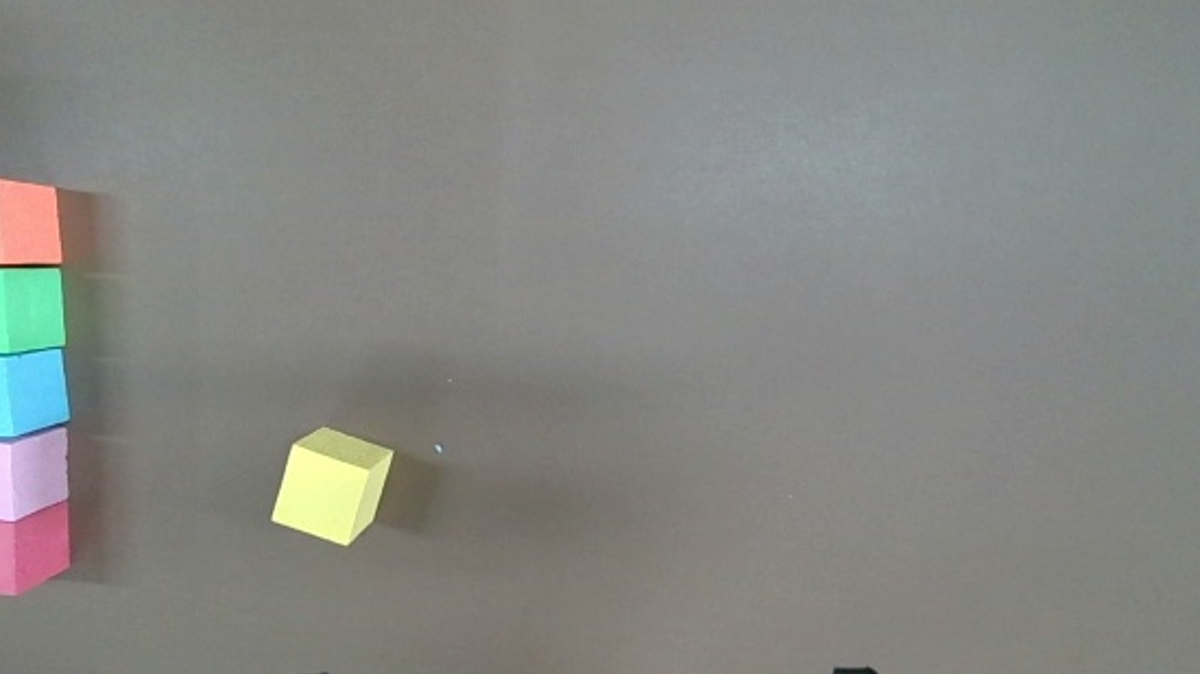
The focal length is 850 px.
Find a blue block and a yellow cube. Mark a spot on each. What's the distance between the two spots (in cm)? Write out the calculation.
Blue block: pixel (12, 395), depth ~ 61.7 cm
Yellow cube: pixel (337, 472), depth ~ 61.2 cm
Difference in the image plane ~ 24.9 cm
Depth difference = 61.7 - 61.2 = 0.5 cm
Straight-line distance = sqrt(difference in the image plane**2 + depth difference**2) = sqrt(24.9**2 + 0.5**2) = 24.9 cm
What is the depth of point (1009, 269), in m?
0.634
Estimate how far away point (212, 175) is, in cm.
64.2
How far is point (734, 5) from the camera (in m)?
0.610
